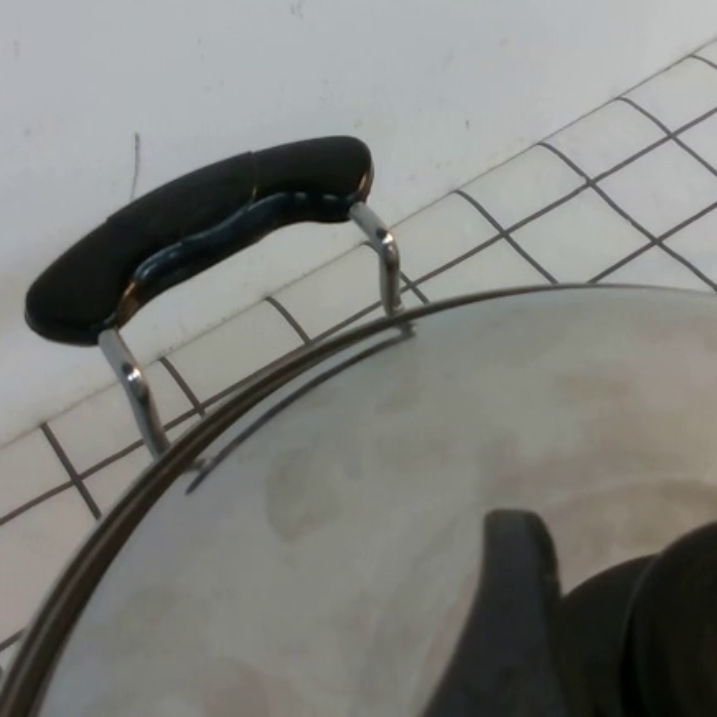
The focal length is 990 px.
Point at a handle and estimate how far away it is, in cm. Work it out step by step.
Pixel: (201, 218)
Opposite edges: (27, 315), (367, 147)
Span in pixels = sqrt((367 - 27)**2 + (315 - 147)**2) = 379 px
Actual span ~ 9.3 cm
Depth = focal length * actual span / span in pixels = 990 * 9.3 / 379 = 24.3 cm
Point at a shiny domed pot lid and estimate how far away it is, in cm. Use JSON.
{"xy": [370, 577], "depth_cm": 15.4}
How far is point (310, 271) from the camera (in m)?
0.44
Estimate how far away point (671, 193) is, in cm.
46.5
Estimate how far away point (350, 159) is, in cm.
25.1
